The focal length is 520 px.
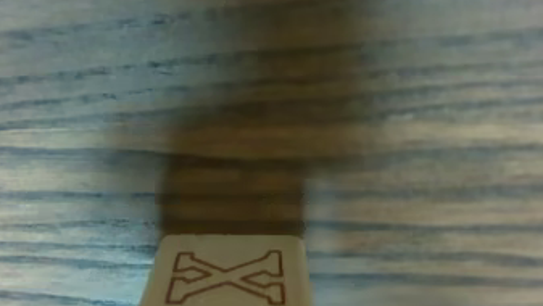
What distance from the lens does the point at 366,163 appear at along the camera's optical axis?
10.4cm

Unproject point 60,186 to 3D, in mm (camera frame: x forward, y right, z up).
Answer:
(104, -43, -7)

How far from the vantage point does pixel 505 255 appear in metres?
0.112

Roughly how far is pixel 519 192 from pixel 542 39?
30 mm

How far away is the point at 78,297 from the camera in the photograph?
0.372 ft

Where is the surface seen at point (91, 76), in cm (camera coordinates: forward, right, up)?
(9.7, -3.4, 1.4)

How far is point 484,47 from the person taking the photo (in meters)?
0.096

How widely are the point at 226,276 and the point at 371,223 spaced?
0.108 ft

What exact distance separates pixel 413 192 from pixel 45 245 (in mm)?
77

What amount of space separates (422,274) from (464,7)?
0.182ft

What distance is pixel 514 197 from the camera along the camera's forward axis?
10.7 centimetres

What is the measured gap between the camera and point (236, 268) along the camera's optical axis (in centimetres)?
9.6

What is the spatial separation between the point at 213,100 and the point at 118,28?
22 mm

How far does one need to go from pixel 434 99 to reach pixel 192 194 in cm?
5.0

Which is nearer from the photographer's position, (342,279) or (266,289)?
(266,289)

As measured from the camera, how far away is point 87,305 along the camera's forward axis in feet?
0.375

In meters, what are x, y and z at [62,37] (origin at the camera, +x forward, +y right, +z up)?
(0.094, -0.038, 0.021)

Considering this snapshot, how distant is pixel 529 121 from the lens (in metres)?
0.101

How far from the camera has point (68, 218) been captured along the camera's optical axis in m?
0.107
